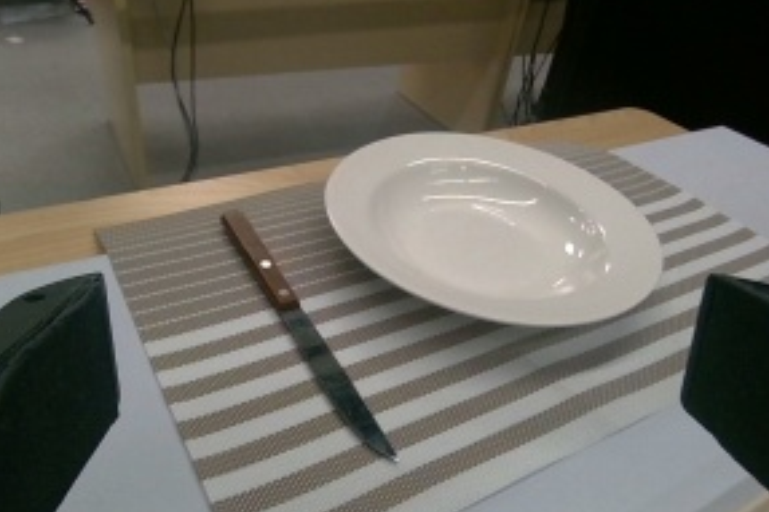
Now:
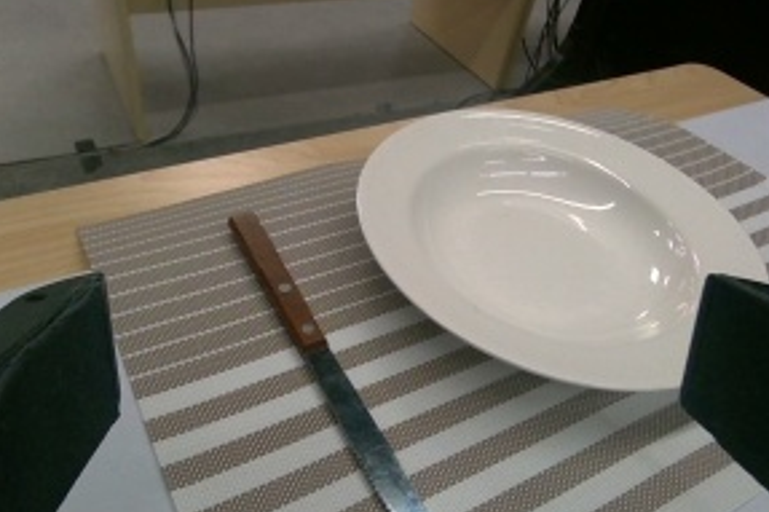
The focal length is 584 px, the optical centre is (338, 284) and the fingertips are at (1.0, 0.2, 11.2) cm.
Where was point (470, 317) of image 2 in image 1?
[419, 280]
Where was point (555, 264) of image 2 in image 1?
[489, 246]
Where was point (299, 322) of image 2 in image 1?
[277, 288]
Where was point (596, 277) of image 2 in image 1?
[523, 255]
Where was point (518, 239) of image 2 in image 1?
[459, 230]
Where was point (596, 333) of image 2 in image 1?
[521, 295]
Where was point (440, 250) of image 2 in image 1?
[395, 236]
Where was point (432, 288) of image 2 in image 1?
[388, 260]
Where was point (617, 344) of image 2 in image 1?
[539, 299]
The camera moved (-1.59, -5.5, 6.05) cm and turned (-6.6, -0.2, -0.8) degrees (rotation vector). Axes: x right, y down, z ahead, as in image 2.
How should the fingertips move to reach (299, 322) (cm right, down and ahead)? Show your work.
Same point in image 1: (277, 288)
Lens distortion: small
With the camera's turn undone = (277, 288) rotated by (6.6, 0.2, 0.8) degrees = (279, 220)
Shift in y = 220 − 322 = -102 px
Pixels from centre = 220 − 284 = -64 px
Depth = (focal length × move down − pixels from centre × move ahead) / shift = (584 × (-5.5) − (-64) × 6.05) / (-102) = (-3212 − (-387.2)) / (-102) = -2824.8 / (-102) = 27.7 cm
Right of the camera = (x − centre x) × depth / focal length = (299 − 338) × 27.7 / 584 = -1.8 cm
Down from the camera = (y − centre y) × depth / focal length = (322 − 284) × 27.7 / 584 = 1.8 cm
Offset = (right, down, depth) − fingertips = (-1.8, 1.8, 27.7) − (1.0, 0.2, 11.2) = (-2.8, 1.6, 16.5) cm
Is that point where the fingertips would close? no
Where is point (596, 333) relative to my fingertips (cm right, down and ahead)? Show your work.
Same point in image 1: (521, 295)
Lens distortion: small
With the camera's turn undone = (521, 295) rotated by (6.6, 0.2, 0.8) degrees = (524, 230)
Shift in y = 230 − 333 = -103 px
Pixels from centre = 230 − 284 = -54 px
Depth = (focal length × move down − pixels from centre × move ahead) / shift = (584 × (-5.5) − (-54) × 6.05) / (-103) = (-3212 − (-326.7)) / (-103) = -2885.3 / (-103) = 28.0 cm
Right of the camera = (x − centre x) × depth / focal length = (596 − 338) × 28.0 / 584 = 12.4 cm
Down from the camera = (y − centre y) × depth / focal length = (333 − 284) × 28.0 / 584 = 2.3 cm
Offset = (right, down, depth) − fingertips = (12.4, 2.3, 28.0) − (1.0, 0.2, 11.2) = (11.4, 2.1, 16.8) cm
Is that point where the fingertips would close? no
